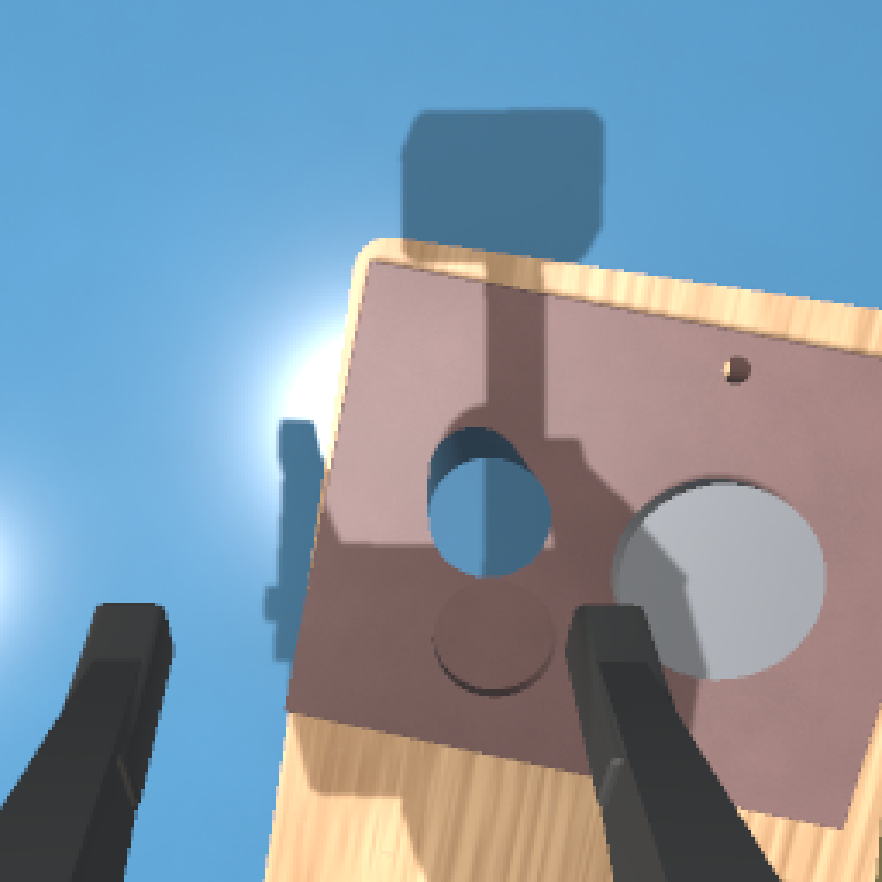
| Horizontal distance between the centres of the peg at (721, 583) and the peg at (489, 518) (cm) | 6.7 |
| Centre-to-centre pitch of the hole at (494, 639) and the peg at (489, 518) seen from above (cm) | 4.5 |
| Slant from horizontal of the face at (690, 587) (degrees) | 0 |
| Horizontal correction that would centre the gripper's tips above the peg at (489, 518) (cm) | 2.2 |
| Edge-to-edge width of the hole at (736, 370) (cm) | 0.7 |
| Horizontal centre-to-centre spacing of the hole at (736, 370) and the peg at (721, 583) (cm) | 5.3 |
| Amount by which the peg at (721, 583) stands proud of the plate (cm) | 0.8 |
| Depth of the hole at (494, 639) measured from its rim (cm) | 0.5 |
